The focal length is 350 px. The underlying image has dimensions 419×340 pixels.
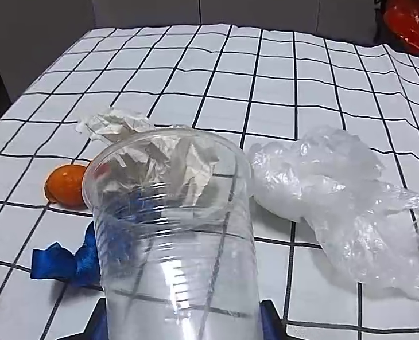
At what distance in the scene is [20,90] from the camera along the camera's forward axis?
0.749 metres

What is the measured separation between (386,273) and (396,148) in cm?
12.2

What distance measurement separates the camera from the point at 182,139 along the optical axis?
13.4 centimetres

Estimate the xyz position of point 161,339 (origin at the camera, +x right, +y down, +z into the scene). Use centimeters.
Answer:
(-1.4, 5.1, 9.7)

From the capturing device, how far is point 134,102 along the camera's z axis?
0.300 m

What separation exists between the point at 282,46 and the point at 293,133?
0.167 meters

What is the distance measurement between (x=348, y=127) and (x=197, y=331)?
22.1 centimetres

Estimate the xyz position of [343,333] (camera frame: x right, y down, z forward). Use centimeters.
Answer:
(6.7, 7.6, 15.0)

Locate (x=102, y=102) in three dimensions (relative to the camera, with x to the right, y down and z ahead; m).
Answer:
(-0.094, -0.062, 0.304)

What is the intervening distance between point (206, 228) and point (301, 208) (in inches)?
2.89

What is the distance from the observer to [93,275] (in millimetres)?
167

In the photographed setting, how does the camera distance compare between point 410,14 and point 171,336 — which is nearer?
point 171,336

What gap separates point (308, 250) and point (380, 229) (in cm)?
4.5

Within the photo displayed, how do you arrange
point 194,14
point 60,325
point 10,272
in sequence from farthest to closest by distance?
point 194,14
point 10,272
point 60,325

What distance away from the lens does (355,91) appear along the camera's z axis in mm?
312

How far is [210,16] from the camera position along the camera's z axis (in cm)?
101.7

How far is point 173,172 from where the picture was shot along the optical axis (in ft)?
0.417

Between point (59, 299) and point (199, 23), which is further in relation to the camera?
point (199, 23)

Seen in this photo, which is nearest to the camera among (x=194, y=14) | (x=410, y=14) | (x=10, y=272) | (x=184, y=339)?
(x=184, y=339)

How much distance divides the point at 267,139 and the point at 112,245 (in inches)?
6.72

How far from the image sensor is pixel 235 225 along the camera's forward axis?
4.64 inches

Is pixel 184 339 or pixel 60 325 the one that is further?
pixel 60 325

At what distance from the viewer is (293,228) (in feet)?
0.652
